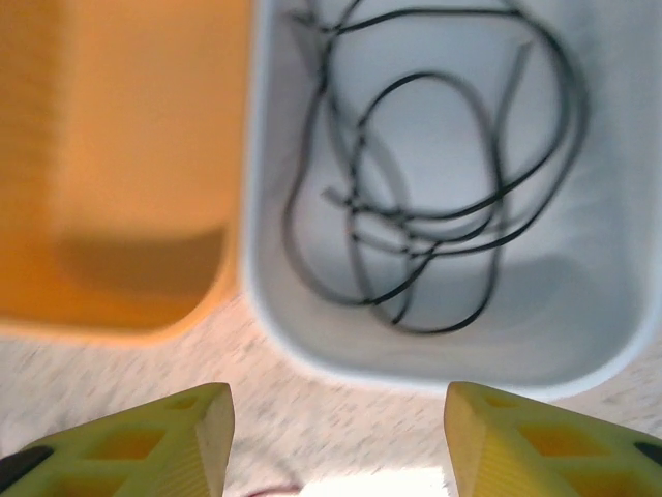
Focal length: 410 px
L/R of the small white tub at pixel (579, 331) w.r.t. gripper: right
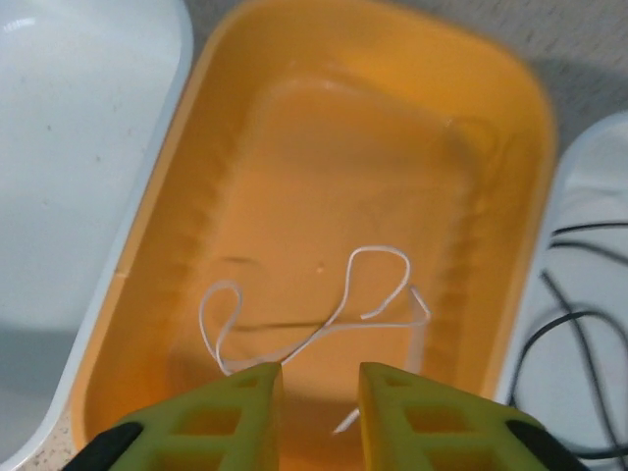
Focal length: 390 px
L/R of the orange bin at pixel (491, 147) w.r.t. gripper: right
